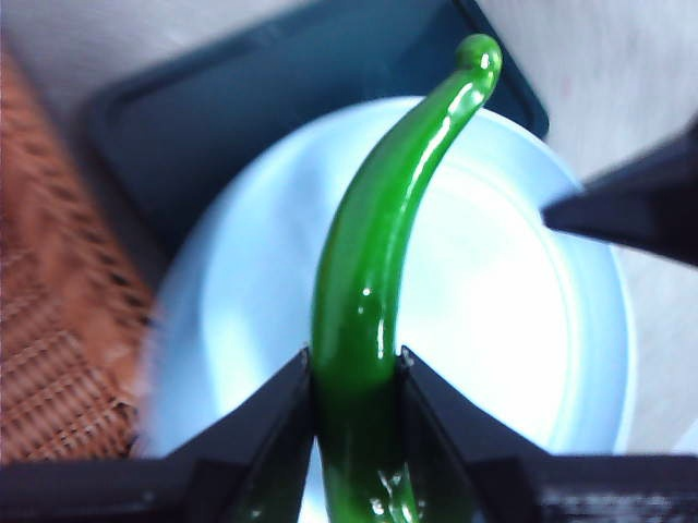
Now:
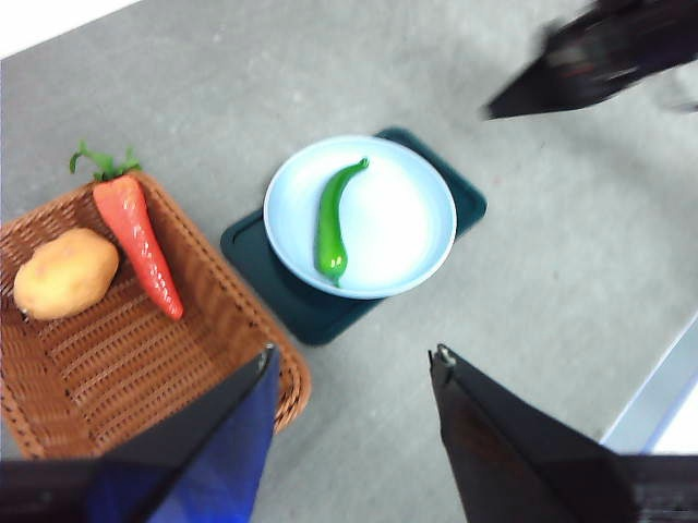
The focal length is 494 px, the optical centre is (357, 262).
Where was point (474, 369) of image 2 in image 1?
on the gripper
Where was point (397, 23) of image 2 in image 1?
out of view
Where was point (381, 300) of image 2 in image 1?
hidden
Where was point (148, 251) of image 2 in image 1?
out of view
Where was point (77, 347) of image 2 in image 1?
out of view
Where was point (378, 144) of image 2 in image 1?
out of view
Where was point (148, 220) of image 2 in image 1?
out of view
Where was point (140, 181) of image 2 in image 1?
out of view
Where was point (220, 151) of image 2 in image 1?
out of view
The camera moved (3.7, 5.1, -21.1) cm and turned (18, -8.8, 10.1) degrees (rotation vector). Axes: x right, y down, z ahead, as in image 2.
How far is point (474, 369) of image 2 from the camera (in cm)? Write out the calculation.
In image 1: it moves with the camera, so can't triangulate
Estimated depth ~ 11.5 cm
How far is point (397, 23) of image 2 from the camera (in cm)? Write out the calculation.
In image 1: out of view, so can't triangulate
Estimated depth ~ 71.5 cm
